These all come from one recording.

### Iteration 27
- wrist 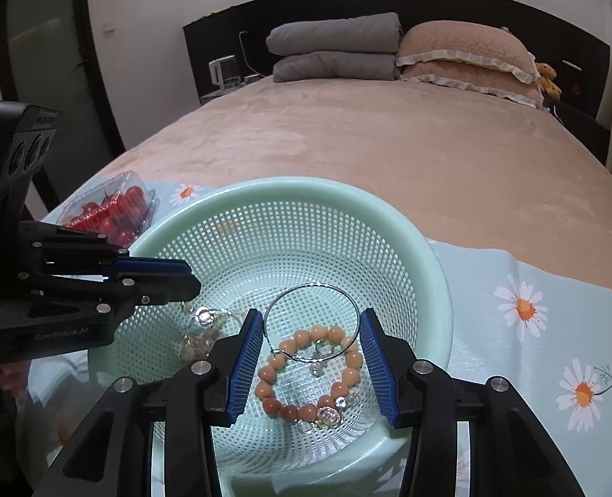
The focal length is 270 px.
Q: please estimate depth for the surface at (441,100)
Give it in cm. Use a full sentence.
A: In camera coordinates, the surface at (441,100) has a depth of 66.7 cm.
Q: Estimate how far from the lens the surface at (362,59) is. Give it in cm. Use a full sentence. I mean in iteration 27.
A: The depth of the surface at (362,59) is 97.1 cm.

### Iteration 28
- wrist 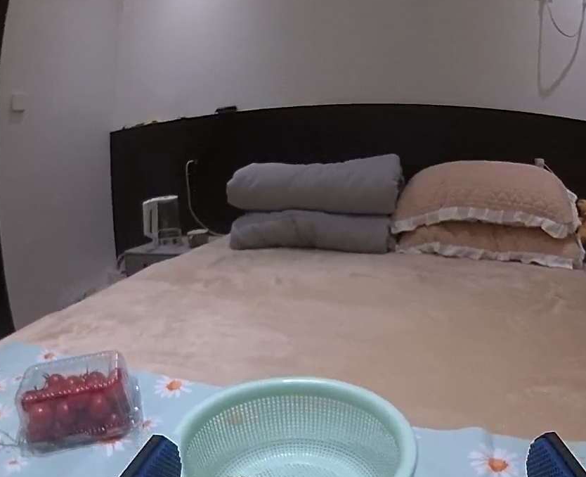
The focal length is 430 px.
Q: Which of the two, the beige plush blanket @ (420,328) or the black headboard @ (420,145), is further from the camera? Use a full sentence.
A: As for the beige plush blanket @ (420,328) and the black headboard @ (420,145), the farther away is the black headboard.
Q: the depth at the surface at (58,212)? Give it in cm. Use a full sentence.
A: The surface at (58,212) has a depth from the camera of 206.5 cm.
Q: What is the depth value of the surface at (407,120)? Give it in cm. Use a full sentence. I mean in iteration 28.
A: The surface at (407,120) has a depth from the camera of 182.2 cm.
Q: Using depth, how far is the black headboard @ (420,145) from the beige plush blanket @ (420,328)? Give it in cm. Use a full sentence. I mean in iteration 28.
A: The black headboard @ (420,145) and the beige plush blanket @ (420,328) are 124.7 cm apart.
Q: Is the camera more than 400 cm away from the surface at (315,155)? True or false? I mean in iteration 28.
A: false
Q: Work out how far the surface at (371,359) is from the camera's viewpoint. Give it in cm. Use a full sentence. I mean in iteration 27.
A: From the lens, the surface at (371,359) is about 9.7 cm away.
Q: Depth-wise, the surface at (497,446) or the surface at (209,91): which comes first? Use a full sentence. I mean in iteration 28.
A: Between the surface at (497,446) and the surface at (209,91), the lens is nearest to the surface at (497,446).
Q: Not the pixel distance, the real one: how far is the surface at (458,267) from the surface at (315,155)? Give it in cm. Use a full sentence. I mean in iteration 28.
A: The straight-line distance between the surface at (458,267) and the surface at (315,155) is 95.5 cm.
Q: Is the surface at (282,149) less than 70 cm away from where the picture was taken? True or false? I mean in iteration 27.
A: true
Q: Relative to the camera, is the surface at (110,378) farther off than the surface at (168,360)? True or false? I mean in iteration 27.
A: false
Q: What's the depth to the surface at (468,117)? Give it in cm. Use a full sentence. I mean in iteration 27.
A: In camera coordinates, the surface at (468,117) has a depth of 53.3 cm.
